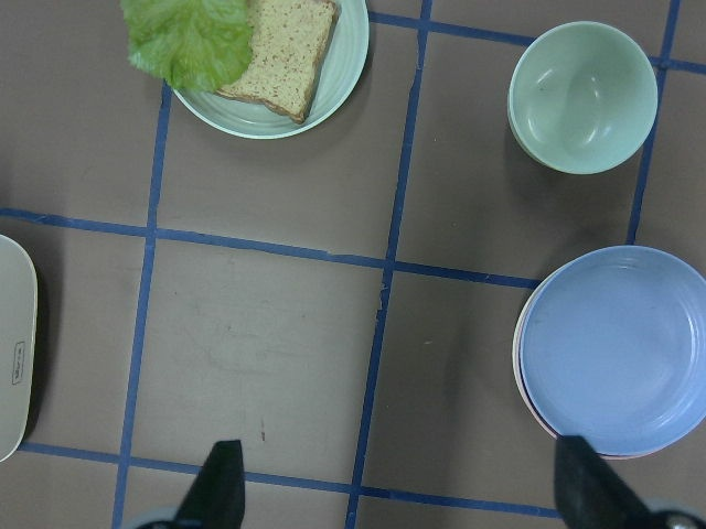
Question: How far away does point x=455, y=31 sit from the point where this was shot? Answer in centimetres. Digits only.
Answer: 50.8

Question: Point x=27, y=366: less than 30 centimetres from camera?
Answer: No

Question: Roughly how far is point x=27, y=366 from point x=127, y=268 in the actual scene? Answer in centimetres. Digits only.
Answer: 13.3

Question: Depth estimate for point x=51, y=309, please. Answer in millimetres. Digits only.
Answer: 520

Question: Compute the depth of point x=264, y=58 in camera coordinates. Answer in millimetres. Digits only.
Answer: 483

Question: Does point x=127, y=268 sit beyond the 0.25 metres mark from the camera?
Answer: Yes

